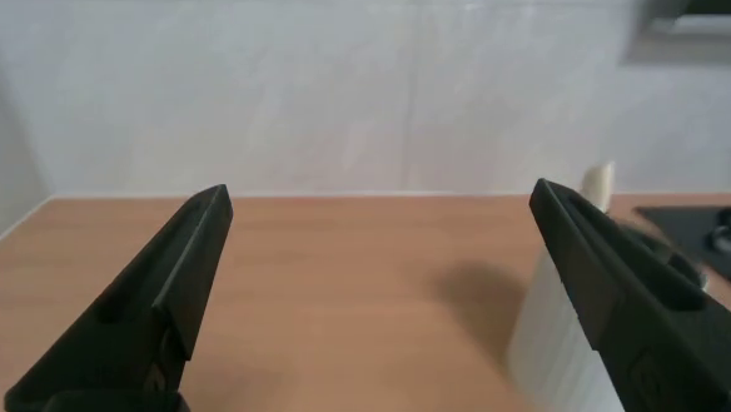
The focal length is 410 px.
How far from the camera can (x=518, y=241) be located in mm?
767

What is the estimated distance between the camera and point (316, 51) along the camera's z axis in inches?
29.33

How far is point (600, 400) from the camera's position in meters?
0.404

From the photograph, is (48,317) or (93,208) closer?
(48,317)

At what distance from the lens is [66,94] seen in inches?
29.14

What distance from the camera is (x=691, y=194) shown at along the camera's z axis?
97.2 centimetres

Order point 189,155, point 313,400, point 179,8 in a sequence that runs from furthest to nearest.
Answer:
point 189,155 > point 179,8 > point 313,400

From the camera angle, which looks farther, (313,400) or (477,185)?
(477,185)

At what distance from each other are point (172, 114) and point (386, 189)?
0.459 metres

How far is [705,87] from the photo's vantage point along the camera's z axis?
865 millimetres

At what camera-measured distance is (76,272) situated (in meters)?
0.628

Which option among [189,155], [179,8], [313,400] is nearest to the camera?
[313,400]

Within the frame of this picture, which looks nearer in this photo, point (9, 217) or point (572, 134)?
point (9, 217)

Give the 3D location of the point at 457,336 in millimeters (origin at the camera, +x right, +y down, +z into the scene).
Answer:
(127, 179, 560)

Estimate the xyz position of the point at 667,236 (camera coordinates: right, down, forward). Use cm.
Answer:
(59.2, 5.9, 80.7)

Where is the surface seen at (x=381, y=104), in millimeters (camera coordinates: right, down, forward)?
(31, -199, 807)

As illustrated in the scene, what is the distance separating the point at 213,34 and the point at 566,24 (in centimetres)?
64.2

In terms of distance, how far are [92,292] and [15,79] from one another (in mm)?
443

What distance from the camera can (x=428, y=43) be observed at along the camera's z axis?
0.758 meters

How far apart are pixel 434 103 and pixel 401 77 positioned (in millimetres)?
88

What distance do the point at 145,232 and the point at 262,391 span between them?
1.360ft

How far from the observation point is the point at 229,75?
75.1cm

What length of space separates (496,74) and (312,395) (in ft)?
2.165
